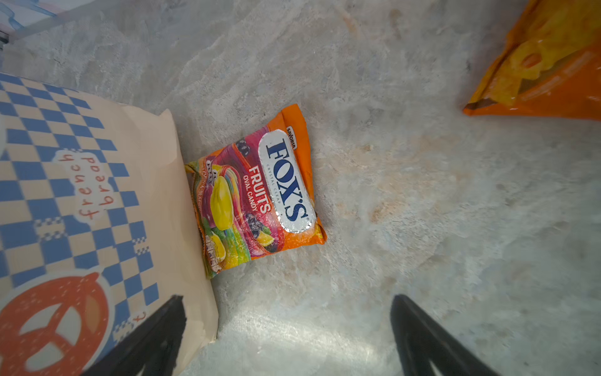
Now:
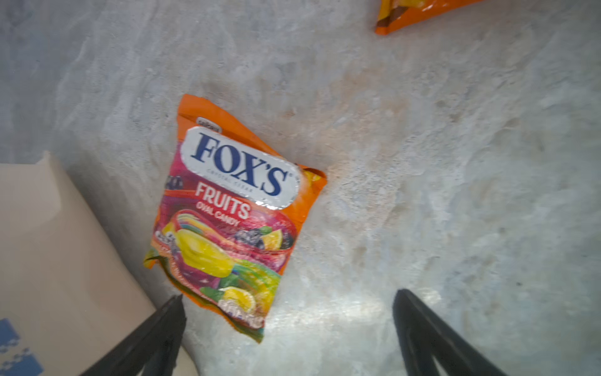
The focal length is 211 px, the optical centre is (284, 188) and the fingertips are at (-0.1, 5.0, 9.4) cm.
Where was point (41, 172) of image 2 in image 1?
[167, 126]
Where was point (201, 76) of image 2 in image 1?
[303, 94]
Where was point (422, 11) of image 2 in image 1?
[508, 109]
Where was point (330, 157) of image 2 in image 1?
[389, 194]
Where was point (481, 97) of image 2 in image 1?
[539, 194]
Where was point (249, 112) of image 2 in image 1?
[333, 135]
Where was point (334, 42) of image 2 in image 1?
[423, 106]
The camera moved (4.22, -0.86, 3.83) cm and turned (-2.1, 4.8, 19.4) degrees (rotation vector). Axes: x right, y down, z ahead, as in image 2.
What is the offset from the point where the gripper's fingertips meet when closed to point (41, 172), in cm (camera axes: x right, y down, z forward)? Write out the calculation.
Match in image 1: (167, 126)
Lens distortion: small
Without the rotation = (167, 126) rotated by (2.1, -4.8, -19.4) degrees = (125, 162)
Disparity in x = 125 - 41 = 84 px
Pixels from centre = 125 - 284 = -159 px
Depth = (focal length * move right - pixels from centre * move ahead) / disparity = (211 * 4.22 - (-159) * 3.83) / 84 = (890.42 - (-608.97)) / 84 = 1499.39 / 84 = 17.8 cm
Right of the camera = (x - centre x) * depth / focal length = (41 - 284) * 17.8 / 211 = -20.5 cm
Down from the camera = (y - centre y) * depth / focal length = (172 - 188) * 17.8 / 211 = -1.3 cm
Offset = (right, down, depth) - fingertips = (-20.5, -1.3, 17.8) - (-0.1, 5.0, 9.4) = (-20.4, -6.3, 8.4) cm
Between the fingers? no
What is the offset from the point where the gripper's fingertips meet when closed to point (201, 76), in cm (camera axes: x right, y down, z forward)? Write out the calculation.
Match in image 1: (303, 94)
Lens distortion: small
Without the rotation = (303, 94) rotated by (2.1, -4.8, -19.4) degrees = (252, 86)
Disparity in x = 252 - 201 = 51 px
Pixels from centre = 252 - 284 = -32 px
Depth = (focal length * move right - pixels from centre * move ahead) / disparity = (211 * 4.22 - (-32) * 3.83) / 51 = (890.42 - (-122.56)) / 51 = 1012.98 / 51 = 19.9 cm
Right of the camera ≈ -7.8 cm
Down from the camera ≈ -9.8 cm
Offset = (right, down, depth) - fingertips = (-7.8, -9.8, 19.9) - (-0.1, 5.0, 9.4) = (-7.7, -14.8, 10.5) cm
Between the fingers? no
